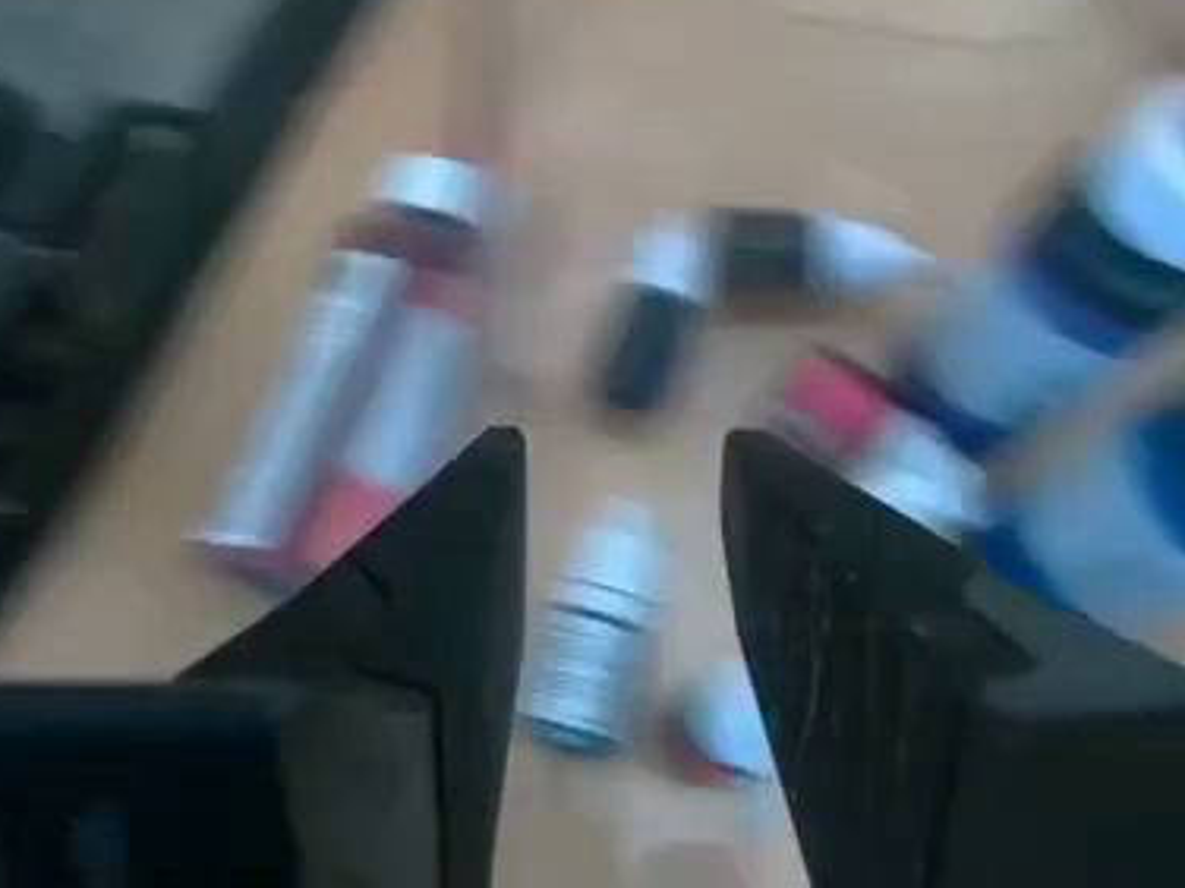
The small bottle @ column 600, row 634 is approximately 0.9 in in width.
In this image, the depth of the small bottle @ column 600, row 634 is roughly 8.0 in.
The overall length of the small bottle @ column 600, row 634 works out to 2.0 in.
